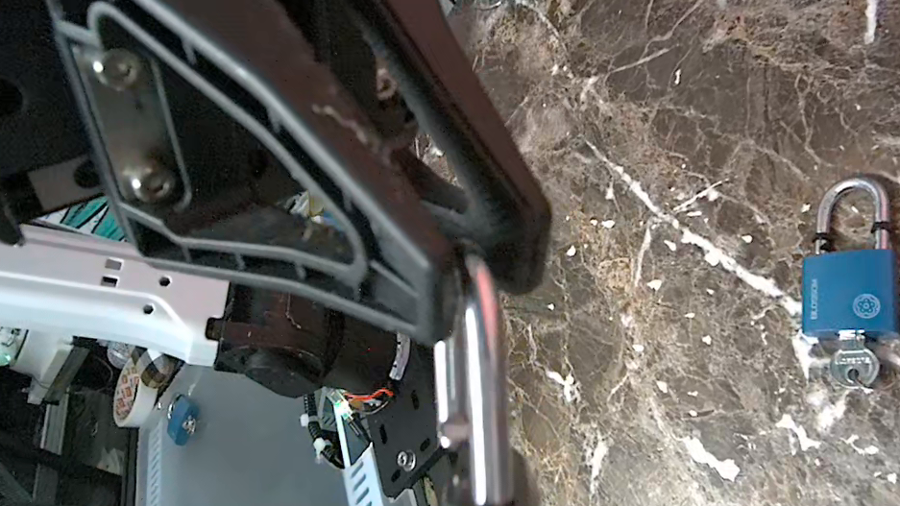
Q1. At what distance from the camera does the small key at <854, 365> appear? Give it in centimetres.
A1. 27.6

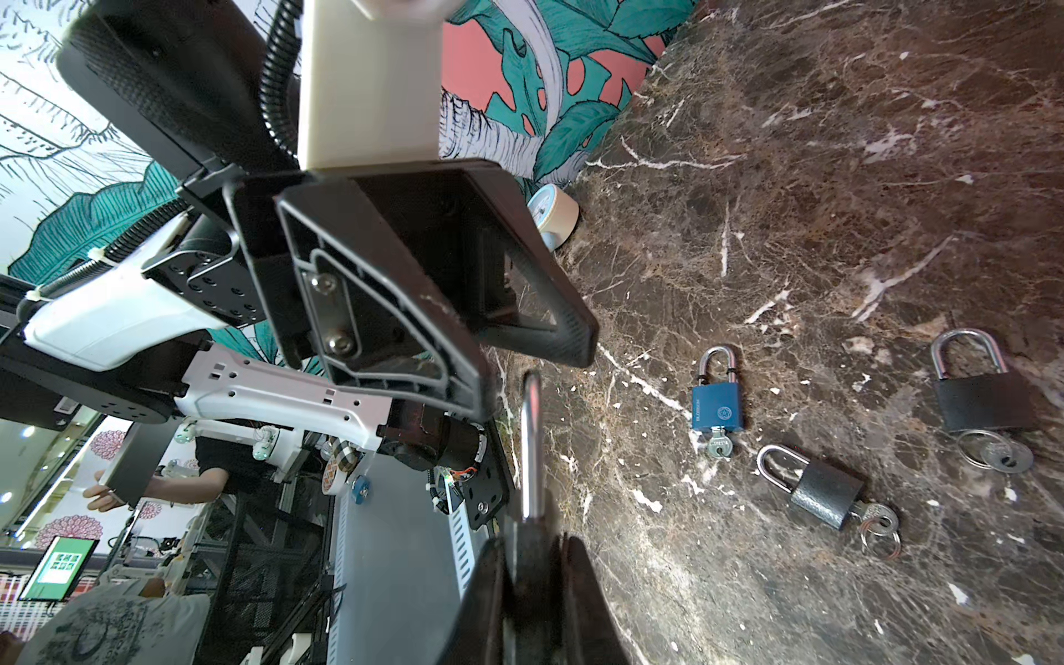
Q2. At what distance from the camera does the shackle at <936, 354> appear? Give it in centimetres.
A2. 22.3

